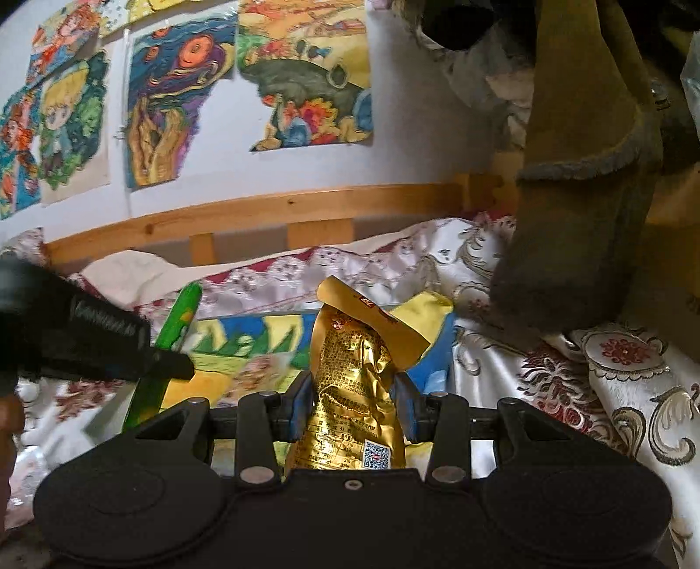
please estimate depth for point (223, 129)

roughly 54.3 centimetres

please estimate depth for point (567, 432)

roughly 6.5 centimetres

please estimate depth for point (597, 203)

roughly 18.0 centimetres

